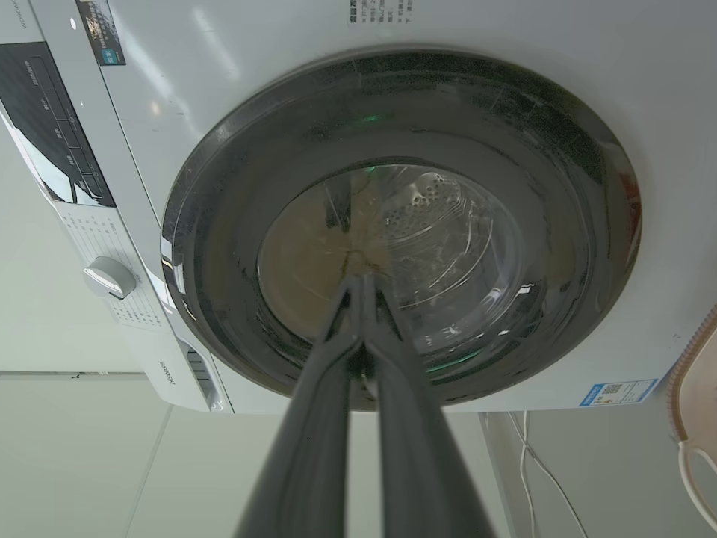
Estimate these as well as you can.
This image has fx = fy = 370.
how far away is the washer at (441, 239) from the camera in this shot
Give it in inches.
Estimated at 18.0 in.
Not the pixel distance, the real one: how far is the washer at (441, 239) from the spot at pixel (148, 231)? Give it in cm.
33.8 cm or so.
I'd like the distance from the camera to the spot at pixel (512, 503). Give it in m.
Somewhere near 1.186 m.
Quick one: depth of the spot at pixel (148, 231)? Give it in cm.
Approximately 40.5 cm.
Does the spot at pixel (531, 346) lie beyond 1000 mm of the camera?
No
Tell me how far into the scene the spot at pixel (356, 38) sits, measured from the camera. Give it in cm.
Roughly 27.6 cm.
